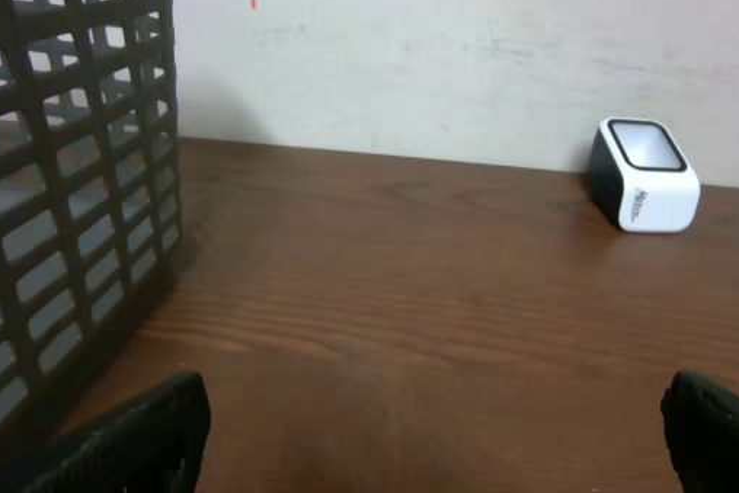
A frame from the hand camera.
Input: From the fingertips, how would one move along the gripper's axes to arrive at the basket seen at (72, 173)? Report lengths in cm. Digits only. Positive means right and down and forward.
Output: (-16.9, +0.0, +13.8)
